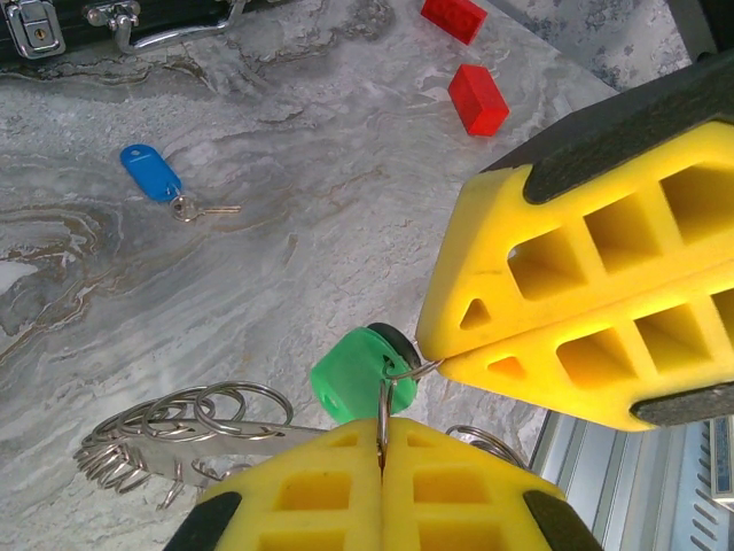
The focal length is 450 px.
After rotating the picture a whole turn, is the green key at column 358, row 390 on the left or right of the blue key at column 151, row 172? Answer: right
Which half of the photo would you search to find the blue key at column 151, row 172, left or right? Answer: left
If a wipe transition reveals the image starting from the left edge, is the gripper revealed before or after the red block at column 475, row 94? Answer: before
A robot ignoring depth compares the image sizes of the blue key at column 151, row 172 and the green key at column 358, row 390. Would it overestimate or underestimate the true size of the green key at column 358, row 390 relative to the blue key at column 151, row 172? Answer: overestimate
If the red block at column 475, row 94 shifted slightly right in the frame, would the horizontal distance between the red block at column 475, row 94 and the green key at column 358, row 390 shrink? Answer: no
